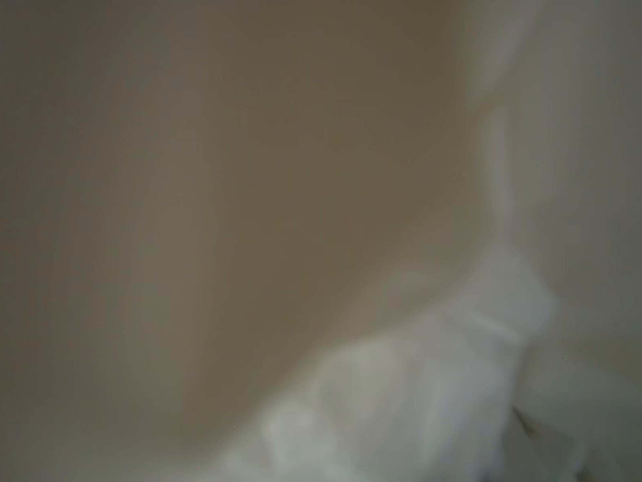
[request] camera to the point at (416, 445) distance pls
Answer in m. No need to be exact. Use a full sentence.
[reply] From the viewpoint of this photo, the point at (416, 445) is 0.19 meters away.
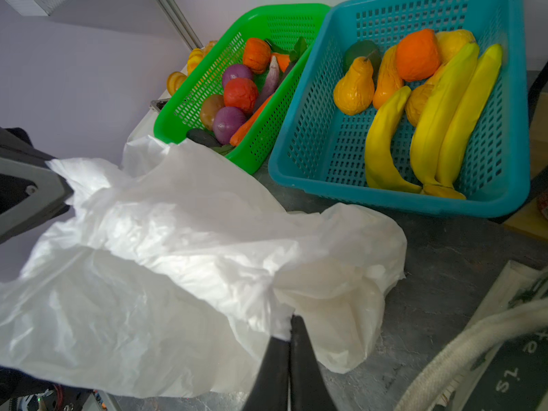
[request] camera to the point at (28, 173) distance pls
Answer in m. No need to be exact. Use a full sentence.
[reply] From the viewpoint of this photo, the point at (28, 173) is 0.13 meters away.
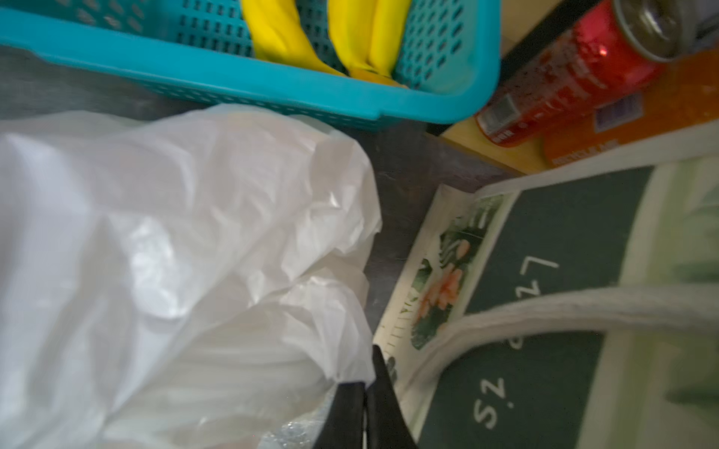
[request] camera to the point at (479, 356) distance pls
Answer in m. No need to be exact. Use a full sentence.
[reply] From the viewpoint of this photo, the point at (479, 356) is 0.12 meters away.
